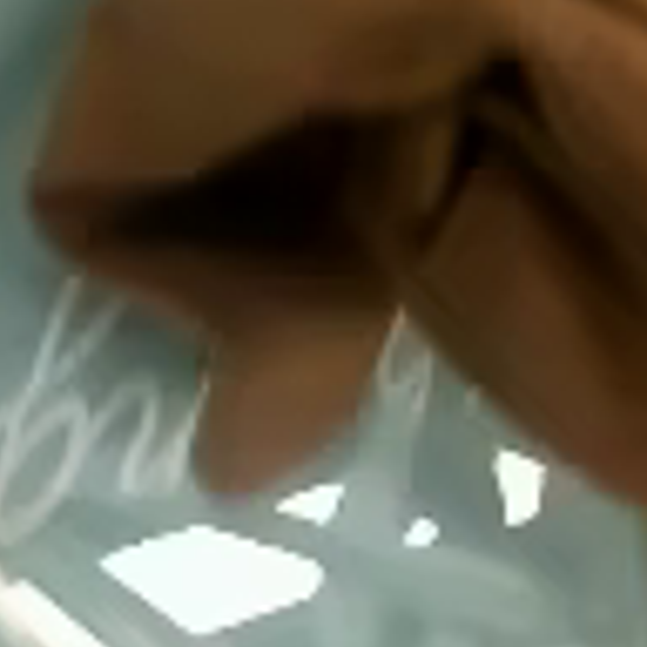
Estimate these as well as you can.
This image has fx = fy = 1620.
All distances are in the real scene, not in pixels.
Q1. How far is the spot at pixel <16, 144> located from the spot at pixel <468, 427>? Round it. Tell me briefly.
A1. Roughly 9 cm in a straight line.

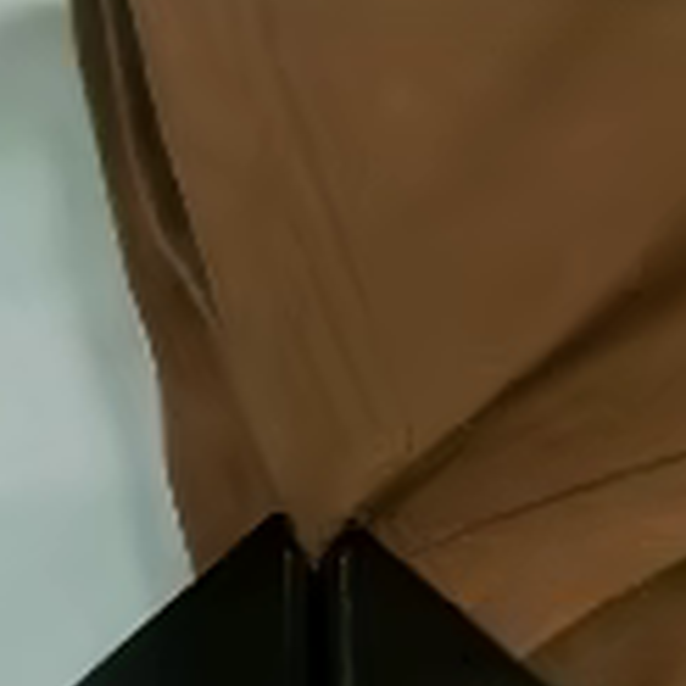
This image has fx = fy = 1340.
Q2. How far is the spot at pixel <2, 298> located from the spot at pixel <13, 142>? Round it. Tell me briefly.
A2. Roughly 3 cm in a straight line.

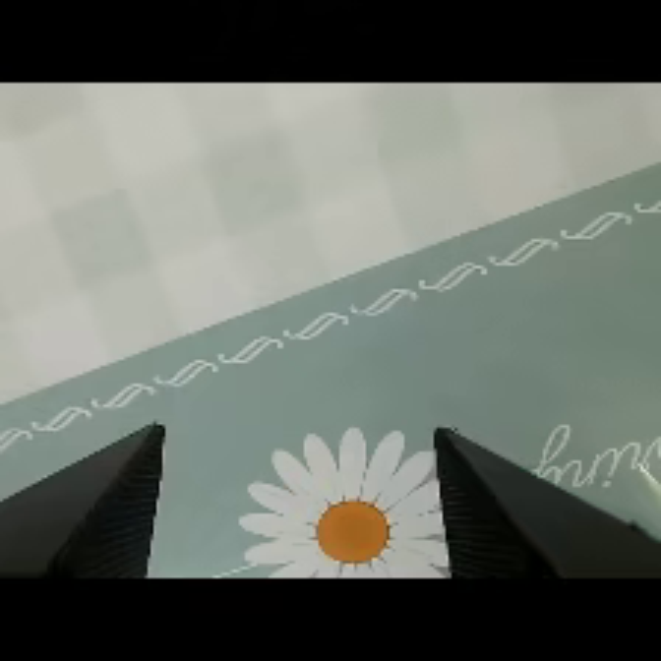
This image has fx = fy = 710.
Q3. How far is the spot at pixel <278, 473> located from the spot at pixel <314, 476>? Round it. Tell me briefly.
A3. Roughly 2 cm in a straight line.

